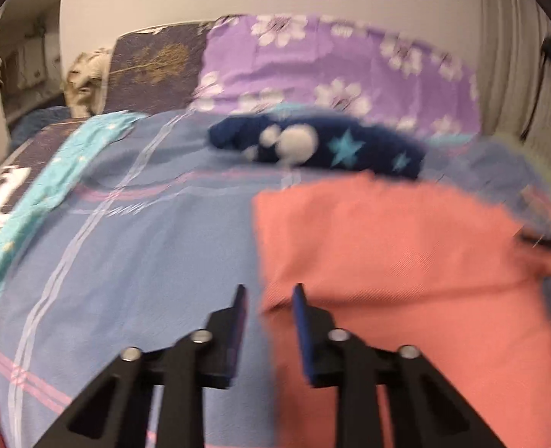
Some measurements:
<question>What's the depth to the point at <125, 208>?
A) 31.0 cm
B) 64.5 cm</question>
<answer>A)</answer>
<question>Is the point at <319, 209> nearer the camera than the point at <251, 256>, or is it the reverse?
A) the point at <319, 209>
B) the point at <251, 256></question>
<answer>B)</answer>
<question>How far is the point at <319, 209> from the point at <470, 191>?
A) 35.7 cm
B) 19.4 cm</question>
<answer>A)</answer>
